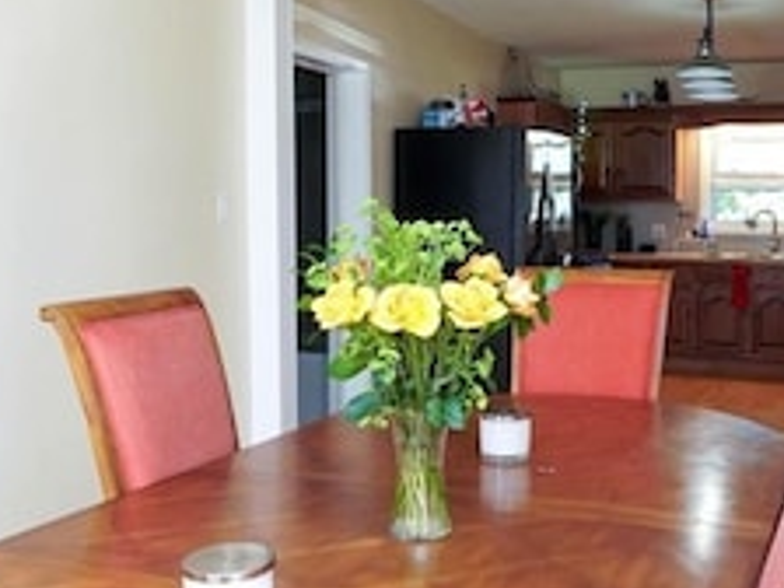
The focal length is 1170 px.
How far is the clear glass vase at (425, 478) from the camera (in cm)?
164.2
